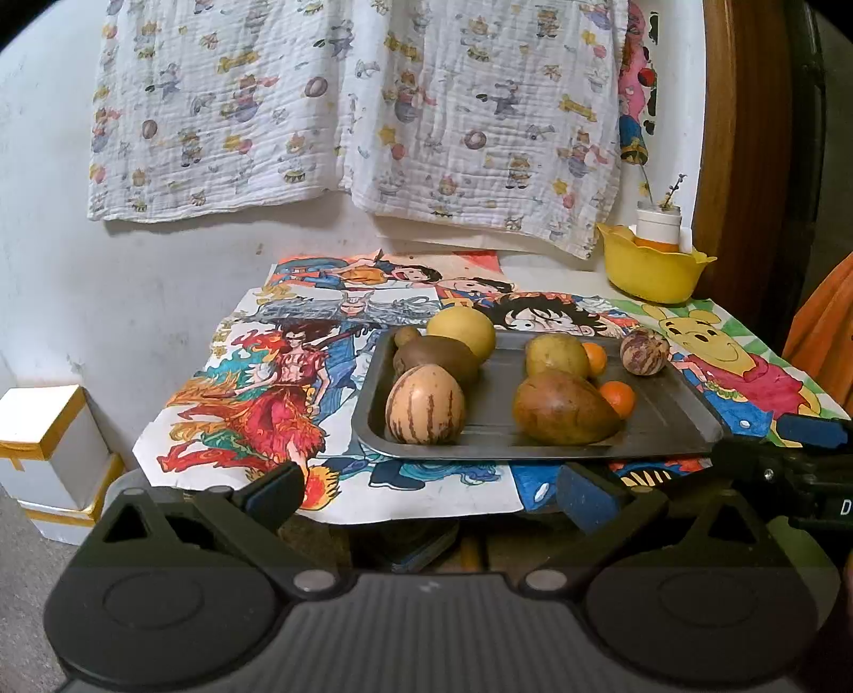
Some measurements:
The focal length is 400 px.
In reality, the striped round fruit seen at <425, 408> is 5 cm wide.
Between the striped round fruit seen at <425, 408> and the patterned cloth seen at <469, 114>, the distance is 52 cm.
